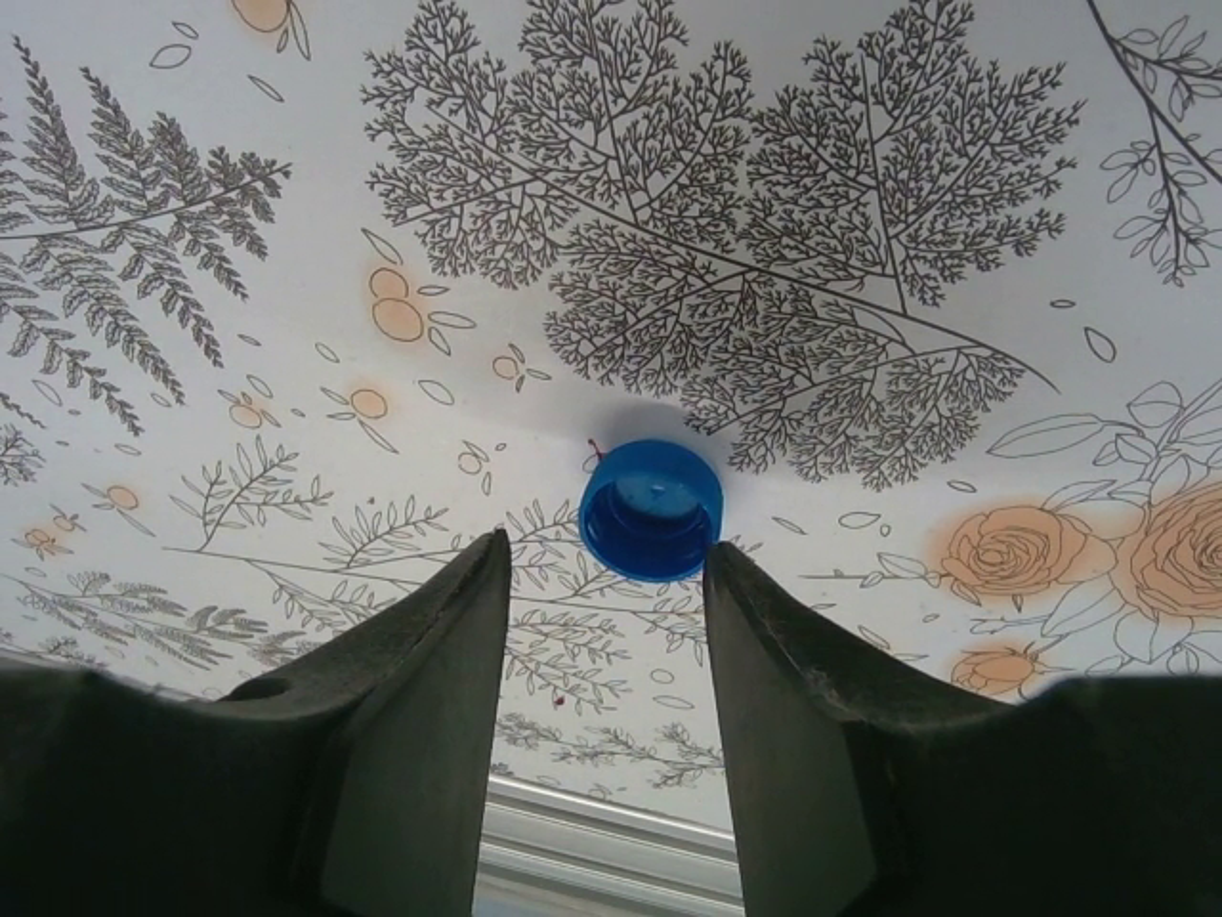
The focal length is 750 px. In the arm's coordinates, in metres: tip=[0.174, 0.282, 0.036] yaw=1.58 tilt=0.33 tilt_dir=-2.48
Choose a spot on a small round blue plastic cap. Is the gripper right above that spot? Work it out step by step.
Small round blue plastic cap: pixel (652, 501)
Where the gripper would land: (626, 490)
Offset right in the image ≈ 0.005 m
Offset up in the image ≈ -0.003 m
Image right, in the arm's axes = (cos(yaw), sin(yaw)) = (cos(1.58), sin(1.58)) = (-0.009, 1.000)
Image up, in the arm's axes = (-sin(yaw), cos(yaw)) = (-1.000, -0.009)
Move = offset right * image right + offset up * image up = 0.005 * (-0.009, 1.000) + (-0.003) * (-1.000, -0.009) = (0.003, 0.005) m
New position = tip + move = (0.174, 0.282) + (0.003, 0.005) = (0.177, 0.287) m
Length of the move = sqrt(0.003^2 + 0.005^2) = 0.006 m
Lined up (within 0.02 m)? 0.006 < 0.02, so yes
